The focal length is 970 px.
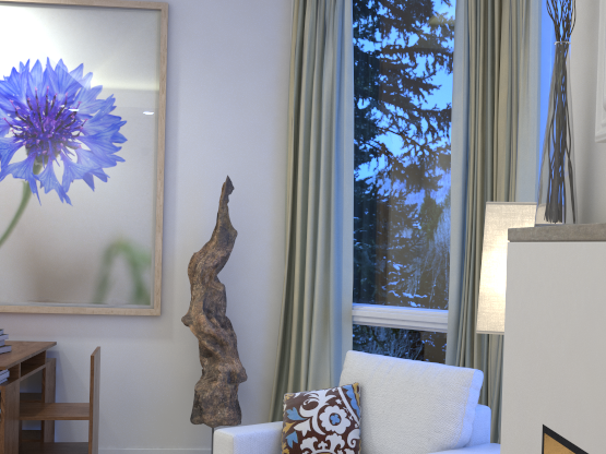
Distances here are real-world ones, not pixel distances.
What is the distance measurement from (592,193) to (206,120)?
3.05 m

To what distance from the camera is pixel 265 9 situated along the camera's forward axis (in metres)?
4.64

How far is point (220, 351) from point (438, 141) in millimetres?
1343

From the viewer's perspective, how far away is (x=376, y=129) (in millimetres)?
4383

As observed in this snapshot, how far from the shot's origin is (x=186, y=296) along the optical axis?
181 inches

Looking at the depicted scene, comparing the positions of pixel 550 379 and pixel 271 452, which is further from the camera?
pixel 271 452

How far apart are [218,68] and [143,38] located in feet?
1.22

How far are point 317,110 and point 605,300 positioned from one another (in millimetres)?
3108

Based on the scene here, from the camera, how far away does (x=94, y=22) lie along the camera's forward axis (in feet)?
15.1

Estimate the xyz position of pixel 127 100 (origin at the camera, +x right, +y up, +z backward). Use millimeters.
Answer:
(-817, 586, -4594)

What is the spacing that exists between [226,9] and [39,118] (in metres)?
1.01

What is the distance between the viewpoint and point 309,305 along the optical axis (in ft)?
14.4

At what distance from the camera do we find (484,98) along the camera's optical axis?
3898 millimetres

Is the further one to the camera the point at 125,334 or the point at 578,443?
the point at 125,334

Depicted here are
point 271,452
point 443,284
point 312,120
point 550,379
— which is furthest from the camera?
point 312,120

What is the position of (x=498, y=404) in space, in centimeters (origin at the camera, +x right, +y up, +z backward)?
(75, -69, -368)

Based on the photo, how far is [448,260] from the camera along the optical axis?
4.11 m

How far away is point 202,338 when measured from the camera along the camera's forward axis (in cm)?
434

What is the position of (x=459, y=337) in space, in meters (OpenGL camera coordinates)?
(0.64, -0.45, -3.90)

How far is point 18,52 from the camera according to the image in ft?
15.0

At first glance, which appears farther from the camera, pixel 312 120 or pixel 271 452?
pixel 312 120

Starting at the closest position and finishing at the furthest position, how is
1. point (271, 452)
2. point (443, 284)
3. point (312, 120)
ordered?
point (271, 452) < point (443, 284) < point (312, 120)

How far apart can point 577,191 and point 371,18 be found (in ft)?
8.93
